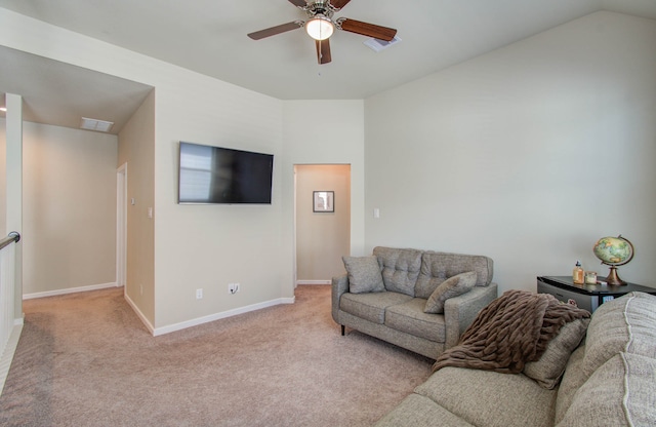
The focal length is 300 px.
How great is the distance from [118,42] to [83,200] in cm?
317

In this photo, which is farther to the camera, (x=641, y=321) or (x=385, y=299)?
(x=385, y=299)

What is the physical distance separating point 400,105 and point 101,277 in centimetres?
542

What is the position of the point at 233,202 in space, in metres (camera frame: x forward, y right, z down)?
(3.72, -1.16, -0.13)

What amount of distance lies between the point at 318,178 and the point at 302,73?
2227 millimetres

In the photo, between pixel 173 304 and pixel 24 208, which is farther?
pixel 24 208

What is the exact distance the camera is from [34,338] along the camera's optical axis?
10.0ft

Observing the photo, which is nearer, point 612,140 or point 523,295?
point 523,295

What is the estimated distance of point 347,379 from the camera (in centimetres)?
236

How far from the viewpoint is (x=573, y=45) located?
251cm

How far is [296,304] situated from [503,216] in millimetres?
2796

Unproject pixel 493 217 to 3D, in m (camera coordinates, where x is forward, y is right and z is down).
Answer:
(3.00, 1.63, 0.04)

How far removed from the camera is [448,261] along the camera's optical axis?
3018mm

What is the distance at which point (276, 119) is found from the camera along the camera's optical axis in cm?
425

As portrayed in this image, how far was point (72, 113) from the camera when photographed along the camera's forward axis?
4070mm

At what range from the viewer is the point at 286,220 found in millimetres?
4316

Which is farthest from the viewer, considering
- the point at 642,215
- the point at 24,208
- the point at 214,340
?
the point at 24,208

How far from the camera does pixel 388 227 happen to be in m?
3.88

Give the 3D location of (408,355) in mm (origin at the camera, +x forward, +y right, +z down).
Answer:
(2730, 724, 1277)

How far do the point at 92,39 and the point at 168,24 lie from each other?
87cm

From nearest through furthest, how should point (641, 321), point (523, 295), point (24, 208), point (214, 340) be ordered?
point (641, 321) < point (523, 295) < point (214, 340) < point (24, 208)

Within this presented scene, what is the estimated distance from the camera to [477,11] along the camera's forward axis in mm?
2391

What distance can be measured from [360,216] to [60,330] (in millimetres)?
3671
